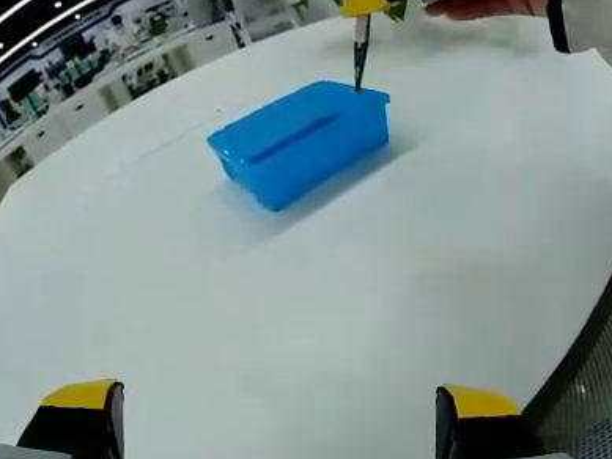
(1) In this picture, how far from the camera is the spot at (291, 124)?
Solution: 388 mm
(2) How big is the depth gap between the spot at (65, 3) and the spot at (96, 400)?
Solution: 3213 mm
(3) What's the depth of the spot at (148, 390) in this frame?
Solution: 197 mm
(4) What's the z-distance of the spot at (36, 107) from the camera?
Solution: 3679 mm
(5) Measured from the camera, is the spot at (118, 128) farther than the spot at (22, 304)?
Solution: Yep
(6) Distance between the spot at (65, 3) and the spot at (96, 400) please
Solution: 6110 mm
